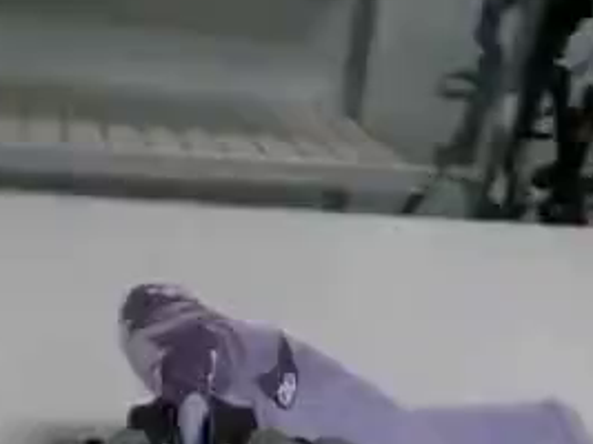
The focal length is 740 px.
Which is nearest the camera out of the spot at pixel (125,216) and the spot at pixel (583,385)? In this photo, of the spot at pixel (125,216) and the spot at pixel (583,385), the one closer to the camera is the spot at pixel (583,385).
Order the spot at pixel (549,78) and the spot at pixel (125,249) by distance to the camera: which is closest? When the spot at pixel (549,78) and the spot at pixel (125,249) are compared by distance to the camera, the closer is the spot at pixel (125,249).
The spot at pixel (125,216) from the spot at pixel (583,385), distance? The spot at pixel (125,216) and the spot at pixel (583,385) sit about 0.351 m from each other.
From this vantage point, how far off is the spot at pixel (38,376)? The distance between the lens and the spot at pixel (38,376) is 0.366 m.
Work out how far the spot at pixel (38,376) is from the spot at pixel (549,78). Taking depth into account, the spot at pixel (38,376) and the spot at pixel (549,78) are 1.137 m apart.
